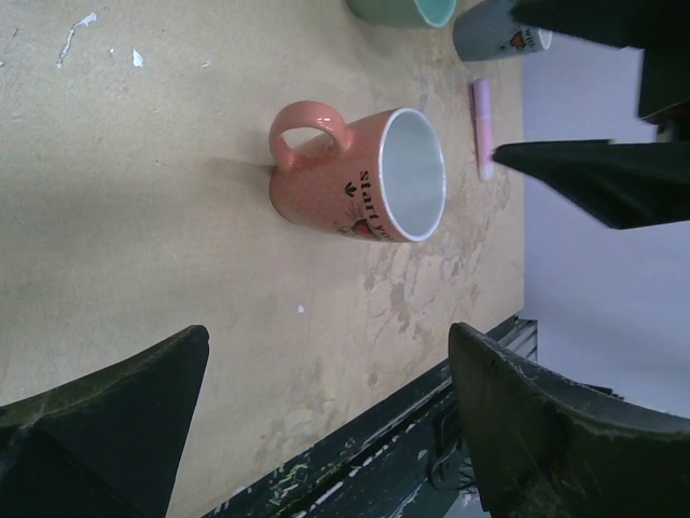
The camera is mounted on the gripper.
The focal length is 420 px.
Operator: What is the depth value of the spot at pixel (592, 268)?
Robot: Roughly 66.8 cm from the viewpoint.
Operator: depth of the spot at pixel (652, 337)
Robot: About 63.1 cm from the camera.
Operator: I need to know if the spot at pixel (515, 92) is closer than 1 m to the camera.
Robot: Yes.
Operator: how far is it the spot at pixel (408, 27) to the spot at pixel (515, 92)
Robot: About 41.4 cm, straight-line.
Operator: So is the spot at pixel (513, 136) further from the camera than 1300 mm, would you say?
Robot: No.
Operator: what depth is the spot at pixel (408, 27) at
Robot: Roughly 29.7 cm from the viewpoint.
